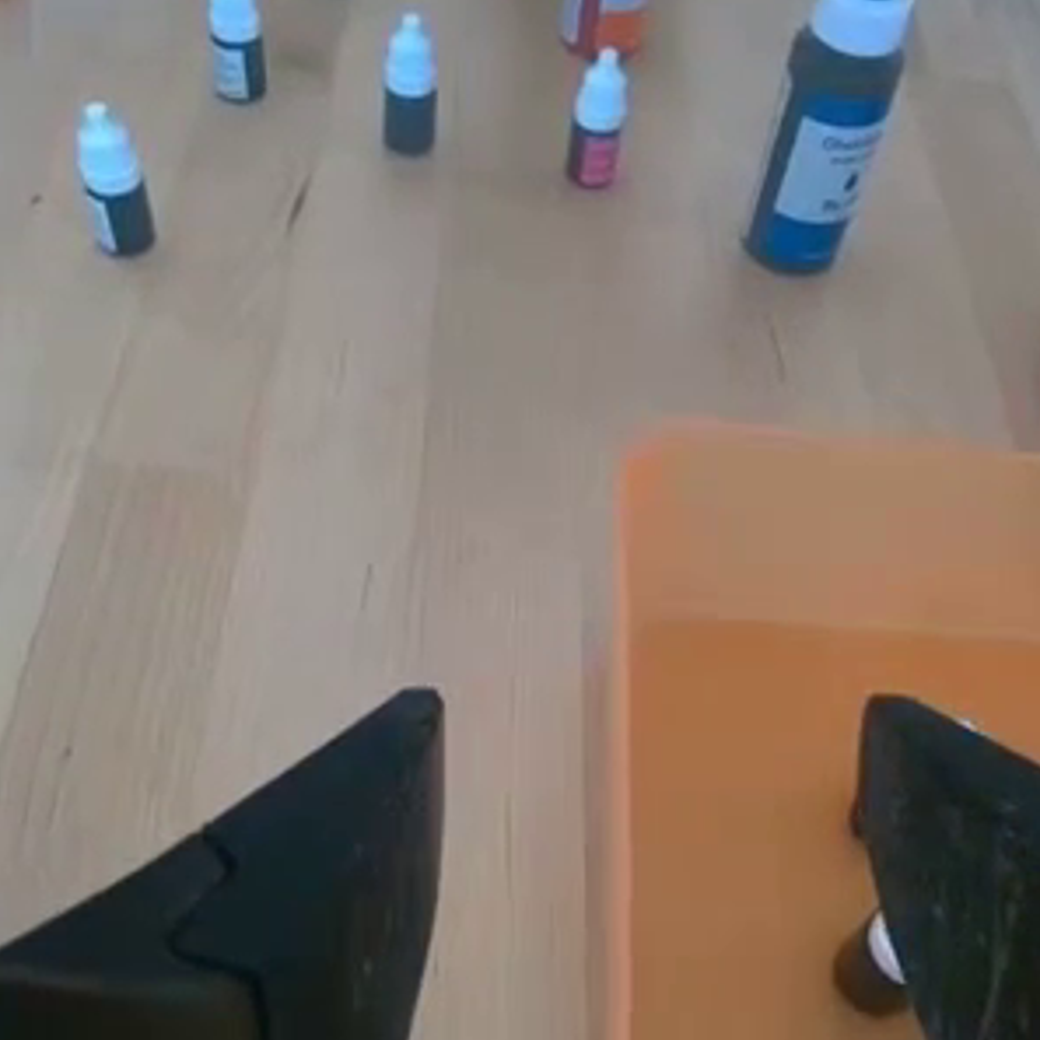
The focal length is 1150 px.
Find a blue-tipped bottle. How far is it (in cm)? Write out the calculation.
Position in the image: (849, 57)
Edge pixels: (786, 95), (883, 123)
Span in pixels = sqrt((883 - 786)**2 + (123 - 95)**2) = 101 px
Actual span ~ 3.1 cm
Depth = focal length * actual span / span in pixels = 1150 * 3.1 / 101 = 35.3 cm
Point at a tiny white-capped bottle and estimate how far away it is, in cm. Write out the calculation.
Position in the image: (110, 169)
Edge pixels: (95, 102), (129, 253)
Span in pixels = sqrt((129 - 95)**2 + (253 - 102)**2) = 155 px
Actual span ~ 4.6 cm
Depth = focal length * actual span / span in pixels = 1150 * 4.6 / 155 = 34.1 cm
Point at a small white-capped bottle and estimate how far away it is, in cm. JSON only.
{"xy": [414, 82], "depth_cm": 40.0}
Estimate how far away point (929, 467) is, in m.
0.264
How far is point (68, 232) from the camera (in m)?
0.377
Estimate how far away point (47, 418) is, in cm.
32.9
